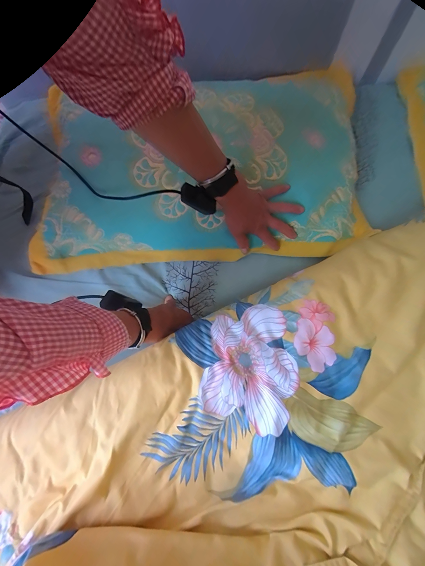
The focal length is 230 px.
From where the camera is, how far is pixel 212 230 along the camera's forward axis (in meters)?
0.474

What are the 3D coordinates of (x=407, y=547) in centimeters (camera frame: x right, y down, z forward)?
(26.5, 36.1, 31.6)

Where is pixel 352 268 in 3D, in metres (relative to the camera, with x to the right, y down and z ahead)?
(0.246, -0.025, 0.408)

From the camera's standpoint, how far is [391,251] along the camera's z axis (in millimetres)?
400

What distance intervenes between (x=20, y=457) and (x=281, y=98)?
2.771ft

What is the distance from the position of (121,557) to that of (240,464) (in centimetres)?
18.8

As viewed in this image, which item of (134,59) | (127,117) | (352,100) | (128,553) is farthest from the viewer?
(352,100)

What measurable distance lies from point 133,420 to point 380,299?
1.468 feet

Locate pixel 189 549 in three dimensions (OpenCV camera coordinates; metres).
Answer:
(-0.031, 0.367, 0.319)

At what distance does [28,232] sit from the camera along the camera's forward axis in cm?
53.1

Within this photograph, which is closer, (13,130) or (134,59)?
(134,59)

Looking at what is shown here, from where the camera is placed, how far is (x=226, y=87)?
1.604 ft

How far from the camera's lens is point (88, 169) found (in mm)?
460

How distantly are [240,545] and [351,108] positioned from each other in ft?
2.718

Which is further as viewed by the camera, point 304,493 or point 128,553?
point 304,493

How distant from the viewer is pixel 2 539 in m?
0.351

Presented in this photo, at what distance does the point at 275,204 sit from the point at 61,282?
48.2 cm

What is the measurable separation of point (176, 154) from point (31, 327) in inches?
11.43

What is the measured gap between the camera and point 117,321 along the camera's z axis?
314mm

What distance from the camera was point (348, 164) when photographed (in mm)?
480

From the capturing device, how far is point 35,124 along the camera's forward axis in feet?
1.827

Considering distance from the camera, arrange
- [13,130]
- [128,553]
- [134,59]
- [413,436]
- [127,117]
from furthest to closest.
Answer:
[13,130] > [413,436] > [128,553] > [127,117] > [134,59]

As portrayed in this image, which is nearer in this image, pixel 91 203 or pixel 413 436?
pixel 413 436
